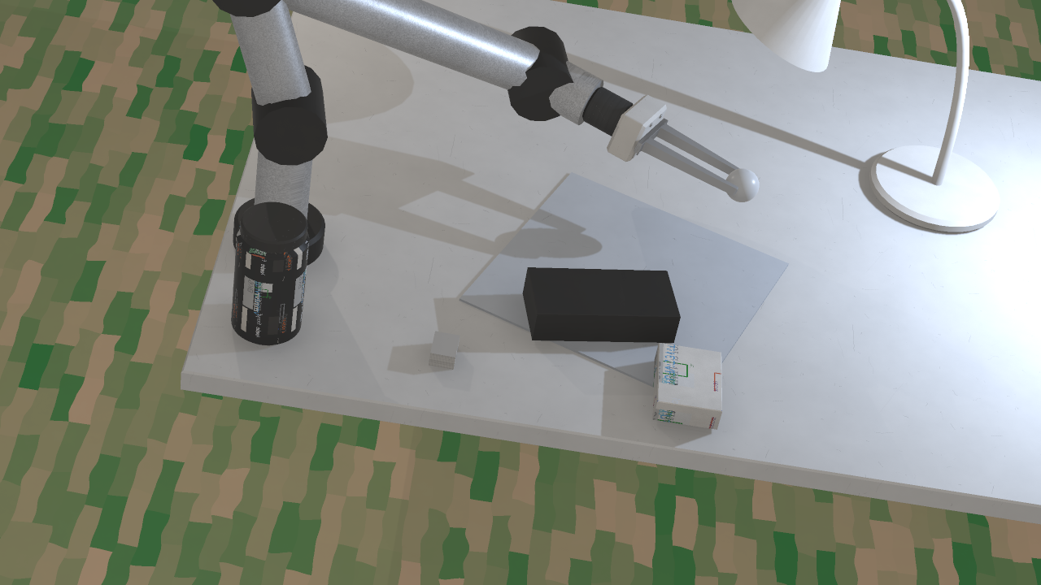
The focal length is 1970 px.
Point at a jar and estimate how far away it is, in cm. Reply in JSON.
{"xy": [270, 273], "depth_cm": 194.8}
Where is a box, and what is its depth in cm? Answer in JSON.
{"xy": [600, 305], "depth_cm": 207.8}
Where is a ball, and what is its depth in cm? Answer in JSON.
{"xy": [743, 184], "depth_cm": 215.8}
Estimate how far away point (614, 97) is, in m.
2.192
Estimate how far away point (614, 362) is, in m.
2.071
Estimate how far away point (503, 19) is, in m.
2.552
